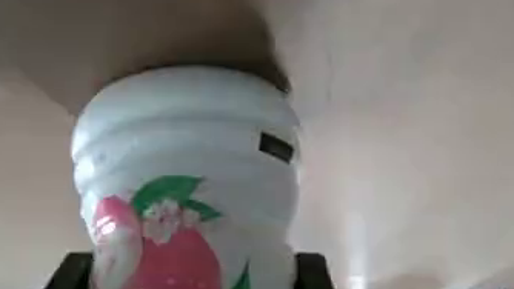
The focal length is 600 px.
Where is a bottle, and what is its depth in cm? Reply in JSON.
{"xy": [183, 149], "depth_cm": 13.4}
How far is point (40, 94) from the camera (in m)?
0.16
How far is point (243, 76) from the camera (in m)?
0.15
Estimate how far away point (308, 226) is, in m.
0.33
